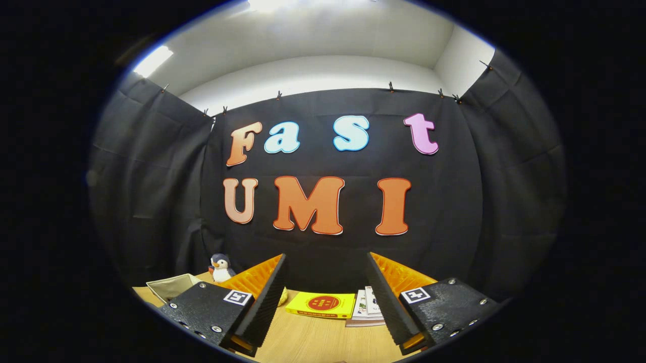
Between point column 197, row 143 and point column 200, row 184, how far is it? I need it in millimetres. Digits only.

412

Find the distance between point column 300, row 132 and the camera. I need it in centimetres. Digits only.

89.8

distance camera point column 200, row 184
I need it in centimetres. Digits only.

104.2

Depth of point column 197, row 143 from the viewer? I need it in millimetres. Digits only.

1042

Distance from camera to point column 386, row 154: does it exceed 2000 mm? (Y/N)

N.

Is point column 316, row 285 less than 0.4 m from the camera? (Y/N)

N.

